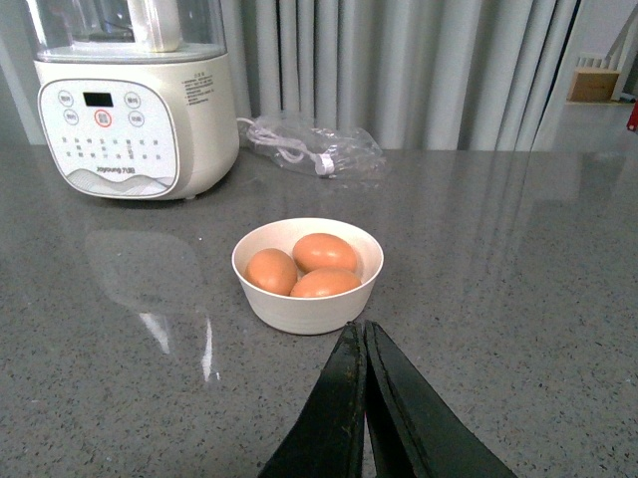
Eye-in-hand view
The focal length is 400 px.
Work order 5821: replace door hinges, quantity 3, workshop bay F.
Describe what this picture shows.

A white bowl holding three brown eggs sits on a dark speckled surface in front of a dark gripper, with a cream kitchen appliance, a clear plastic bag and a pale curtain behind it.

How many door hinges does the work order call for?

3 door hinges

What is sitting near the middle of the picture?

A white bowl of eggs

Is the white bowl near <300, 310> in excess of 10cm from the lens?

Yes.

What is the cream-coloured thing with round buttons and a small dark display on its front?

It is a countertop kitchen appliance with a clear upper part.

